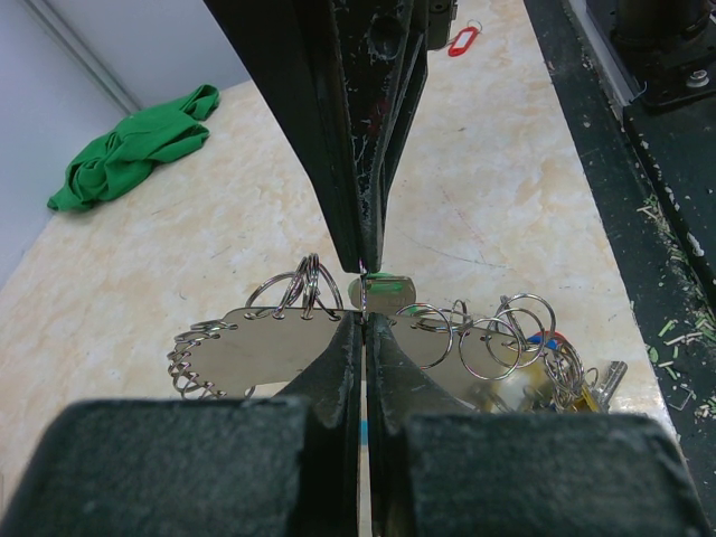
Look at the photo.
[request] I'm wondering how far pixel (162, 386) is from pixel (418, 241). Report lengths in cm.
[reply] Approx. 23.8 centimetres
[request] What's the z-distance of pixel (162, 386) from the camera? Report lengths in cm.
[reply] Approx. 35.4 centimetres
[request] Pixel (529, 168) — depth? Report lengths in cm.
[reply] Approx. 34.4 centimetres
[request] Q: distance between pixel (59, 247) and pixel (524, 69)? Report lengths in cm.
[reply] Approx. 61.1 centimetres
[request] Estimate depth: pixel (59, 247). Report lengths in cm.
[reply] Approx. 58.3 centimetres
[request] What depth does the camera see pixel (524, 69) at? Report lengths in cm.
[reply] Approx. 42.3 centimetres
